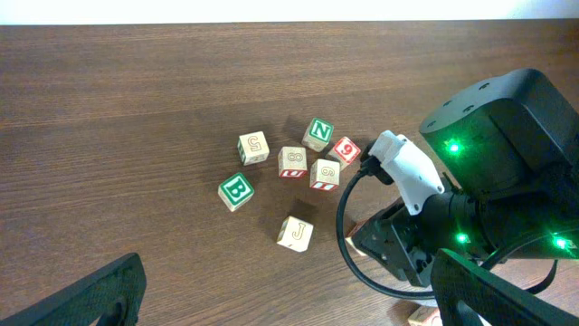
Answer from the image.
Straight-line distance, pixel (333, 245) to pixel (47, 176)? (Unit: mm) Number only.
336

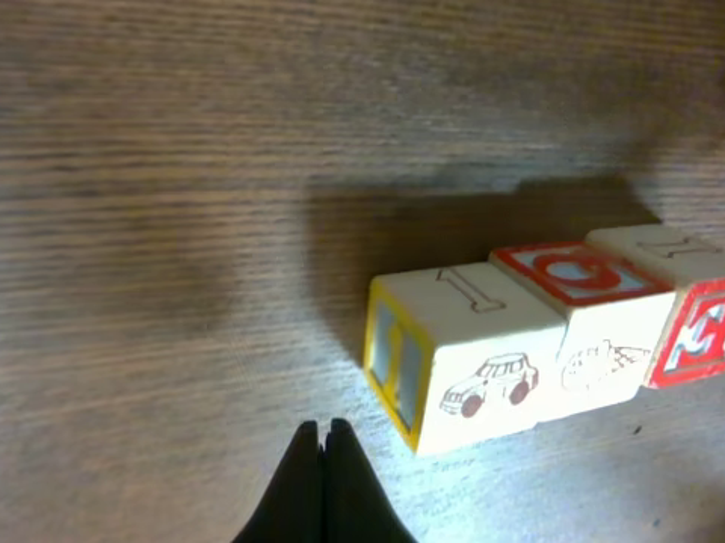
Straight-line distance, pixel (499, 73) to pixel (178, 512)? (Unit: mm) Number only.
131

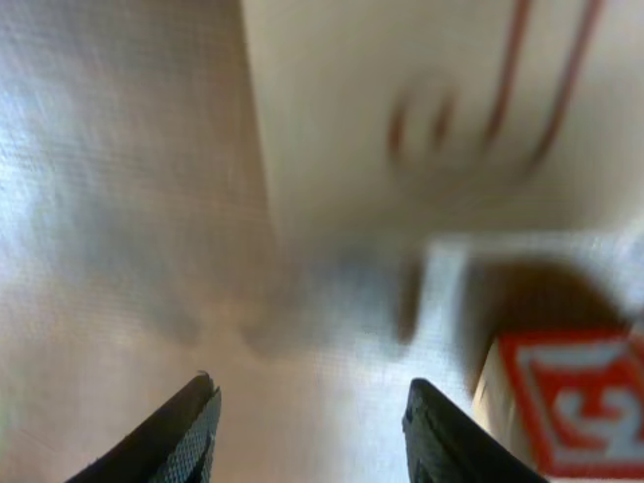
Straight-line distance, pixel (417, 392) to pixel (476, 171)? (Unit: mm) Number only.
45

